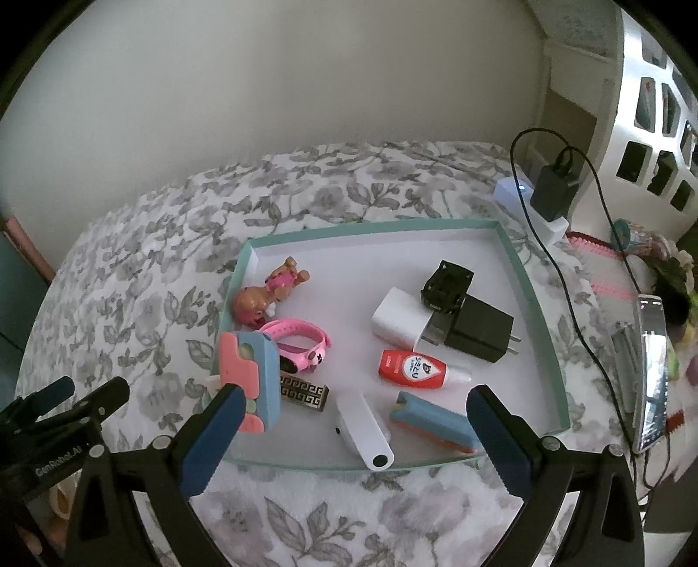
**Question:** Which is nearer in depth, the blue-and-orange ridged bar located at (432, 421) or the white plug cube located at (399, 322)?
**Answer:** the blue-and-orange ridged bar

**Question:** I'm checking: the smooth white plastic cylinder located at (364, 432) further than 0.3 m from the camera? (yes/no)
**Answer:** no

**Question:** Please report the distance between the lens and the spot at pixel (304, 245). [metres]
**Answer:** 0.299 m

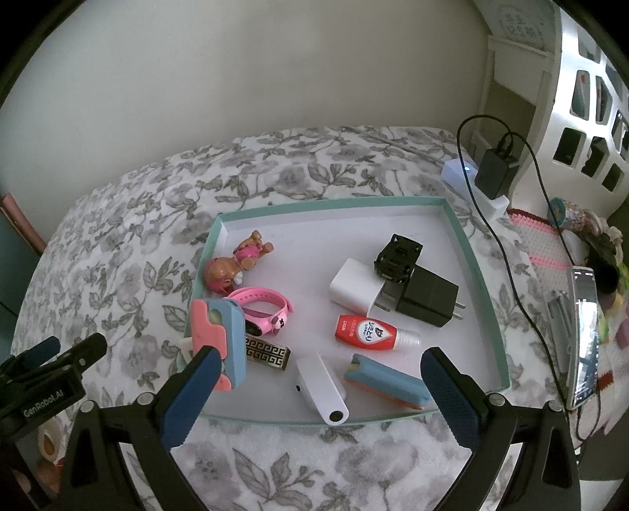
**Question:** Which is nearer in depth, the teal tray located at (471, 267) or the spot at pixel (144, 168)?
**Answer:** the teal tray located at (471, 267)

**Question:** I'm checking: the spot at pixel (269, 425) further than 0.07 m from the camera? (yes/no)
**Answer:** yes

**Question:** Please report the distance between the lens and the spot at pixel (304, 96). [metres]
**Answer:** 0.431 m

